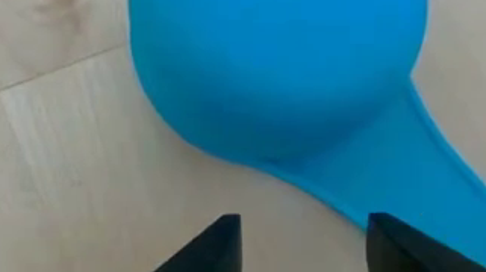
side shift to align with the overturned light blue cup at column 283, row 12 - 0.5 cm left.
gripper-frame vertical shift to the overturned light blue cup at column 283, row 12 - 4.8 cm up.
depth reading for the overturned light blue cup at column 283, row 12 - 9.0 cm.
